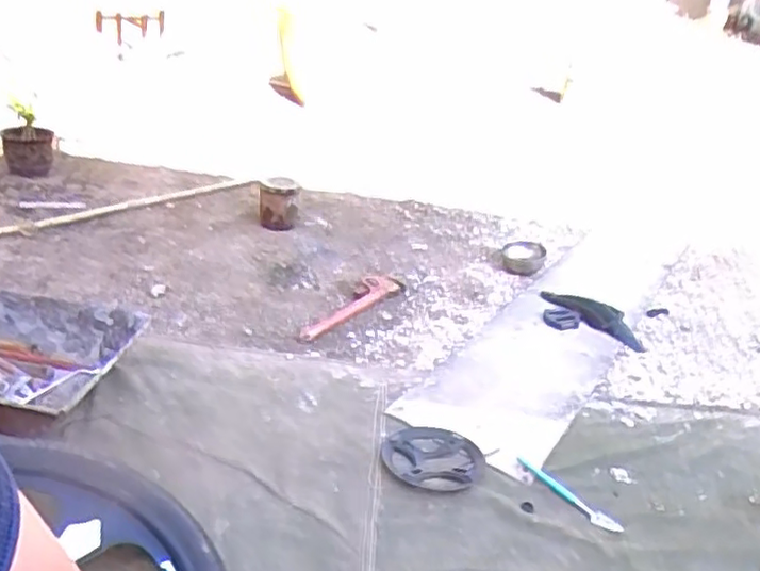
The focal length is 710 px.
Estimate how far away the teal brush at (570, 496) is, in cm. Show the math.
Opposite edges: (517, 461), (620, 533)
Physical size across the view ≈ 20.5 cm
Size in the image = √((620 − 517)² + (533 − 461)²) = 126 px
Distance from the camera = focal length × physical size ÷ size in the image = 710 × 20.5 ÷ 126 = 115.5 cm
